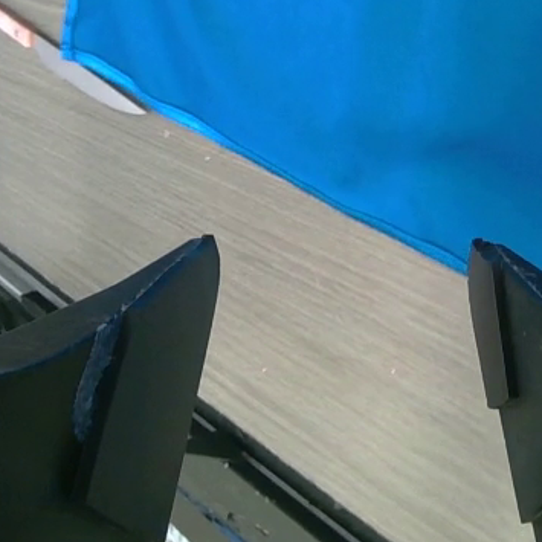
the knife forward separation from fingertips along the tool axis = 21.4cm
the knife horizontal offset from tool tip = 17.7cm to the left
